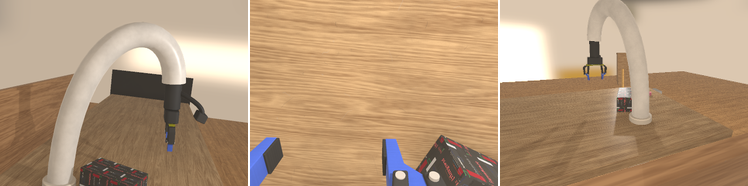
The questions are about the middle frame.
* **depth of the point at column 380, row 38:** 20 centimetres
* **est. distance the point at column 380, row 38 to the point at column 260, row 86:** 16 centimetres
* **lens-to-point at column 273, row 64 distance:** 21 centimetres
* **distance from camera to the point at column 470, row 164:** 19 centimetres
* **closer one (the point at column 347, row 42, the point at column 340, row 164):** the point at column 347, row 42
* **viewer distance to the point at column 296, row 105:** 23 centimetres
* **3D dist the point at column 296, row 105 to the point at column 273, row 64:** 6 centimetres
